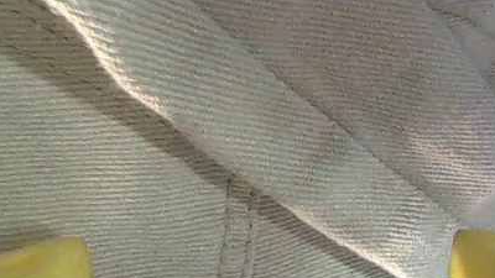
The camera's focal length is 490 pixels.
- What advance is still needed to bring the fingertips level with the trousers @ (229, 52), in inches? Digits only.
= 0.8
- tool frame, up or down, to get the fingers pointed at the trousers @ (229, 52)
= up
